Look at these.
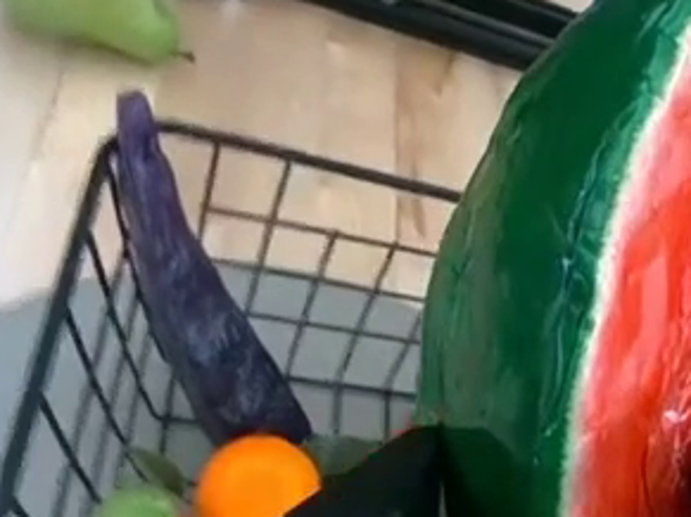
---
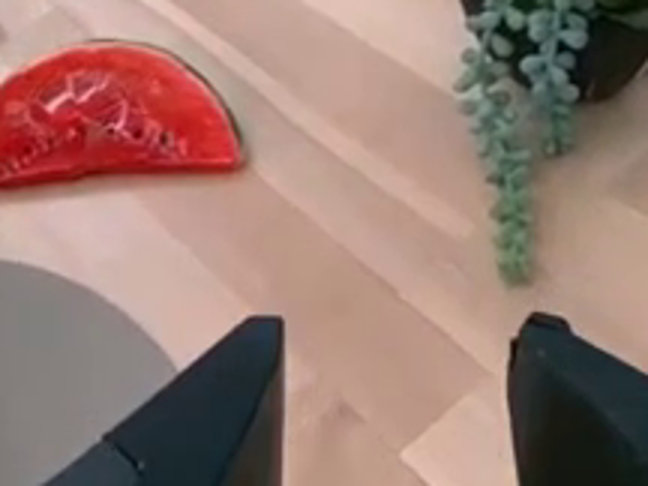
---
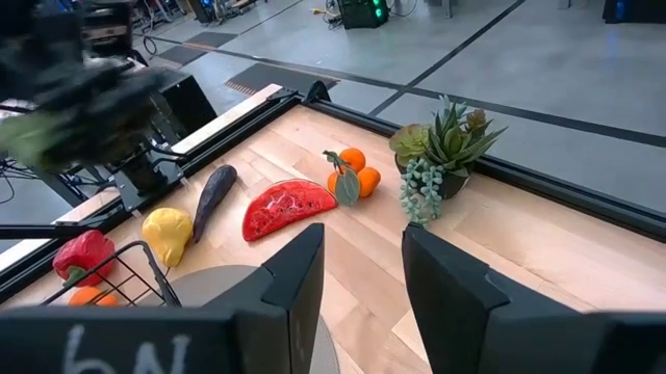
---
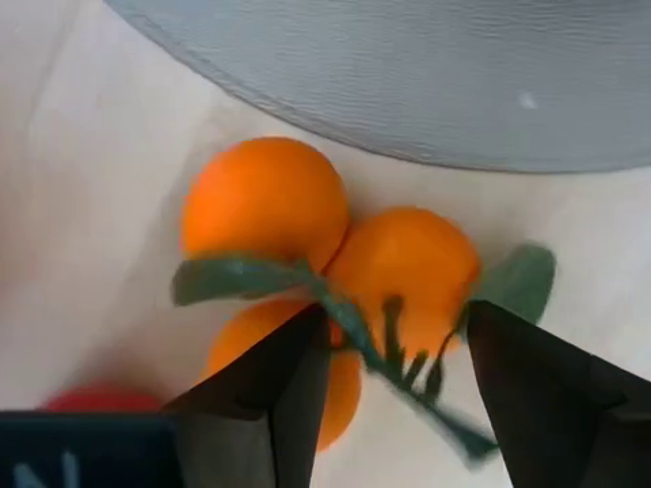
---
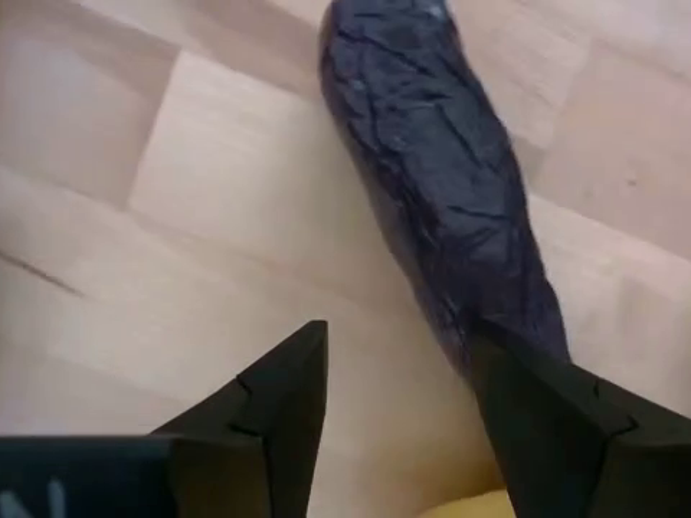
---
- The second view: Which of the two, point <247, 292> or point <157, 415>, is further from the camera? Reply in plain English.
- point <247, 292>
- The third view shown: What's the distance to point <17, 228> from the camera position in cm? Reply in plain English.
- Depth: 61.2 cm.
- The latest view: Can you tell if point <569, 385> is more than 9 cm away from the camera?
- no
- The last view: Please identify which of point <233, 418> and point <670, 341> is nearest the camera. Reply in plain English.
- Looks like point <233, 418>.
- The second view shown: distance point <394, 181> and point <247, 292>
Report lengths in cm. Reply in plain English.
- About 8.6 cm, straight-line.
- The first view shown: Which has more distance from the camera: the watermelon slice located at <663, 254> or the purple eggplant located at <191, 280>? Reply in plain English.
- The farther one is the purple eggplant.
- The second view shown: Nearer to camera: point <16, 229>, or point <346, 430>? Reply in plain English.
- Point <346, 430>, it seems.
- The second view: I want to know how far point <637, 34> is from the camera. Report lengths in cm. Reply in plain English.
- That's 40.1 cm.
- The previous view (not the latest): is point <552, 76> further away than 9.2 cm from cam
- yes
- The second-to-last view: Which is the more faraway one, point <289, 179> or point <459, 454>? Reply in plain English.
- Point <459, 454> sits farther back.
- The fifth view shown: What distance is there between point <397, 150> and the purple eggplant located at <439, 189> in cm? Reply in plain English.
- 1.2 cm
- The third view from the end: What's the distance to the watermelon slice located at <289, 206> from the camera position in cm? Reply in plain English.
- The camera is 51.0 cm from the watermelon slice located at <289, 206>.
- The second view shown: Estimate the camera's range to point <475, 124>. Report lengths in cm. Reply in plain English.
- It's roughly 43.3 cm from the lens.
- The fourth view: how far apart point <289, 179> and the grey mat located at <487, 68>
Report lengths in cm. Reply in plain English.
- The distance is about 6.9 cm.
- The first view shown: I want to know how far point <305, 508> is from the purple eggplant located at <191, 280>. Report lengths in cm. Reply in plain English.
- It comes to 23.1 cm.
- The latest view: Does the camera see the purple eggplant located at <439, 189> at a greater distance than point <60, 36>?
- no
